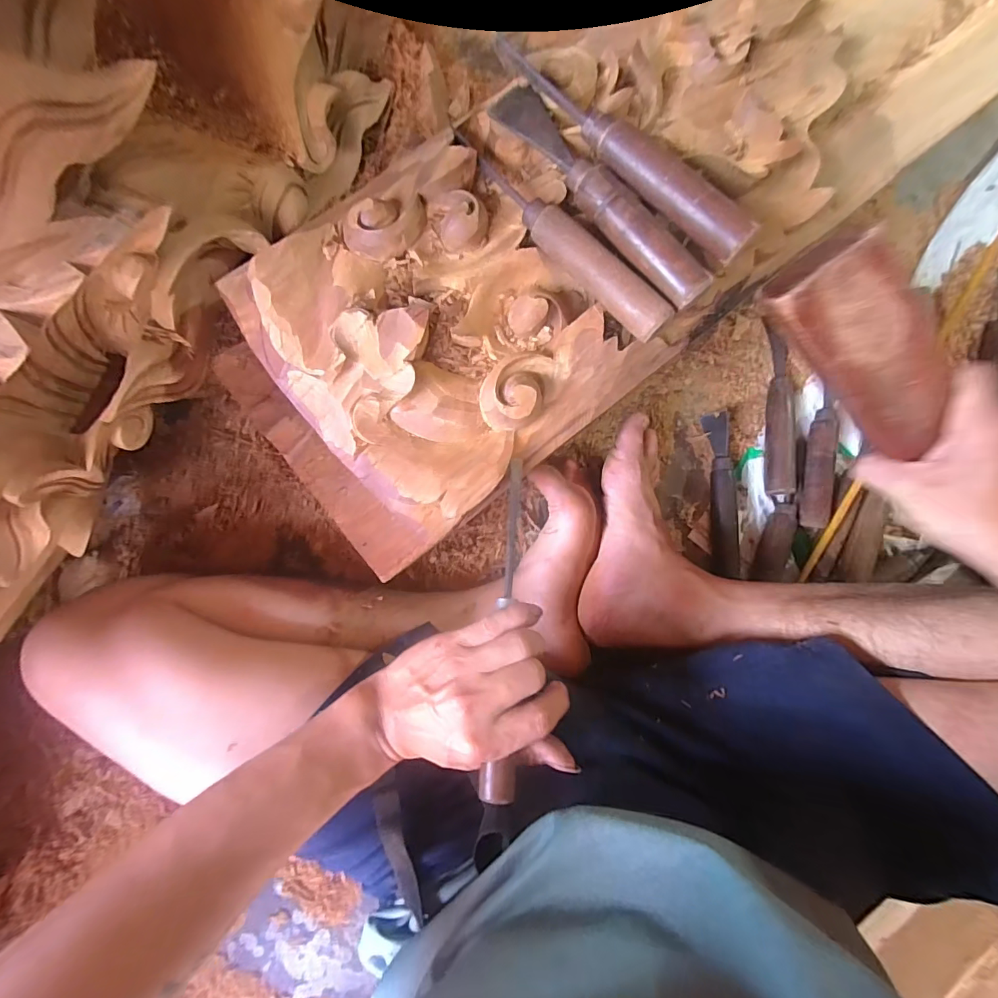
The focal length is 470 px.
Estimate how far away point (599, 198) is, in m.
0.30
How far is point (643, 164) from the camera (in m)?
0.31
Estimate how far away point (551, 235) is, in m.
0.30
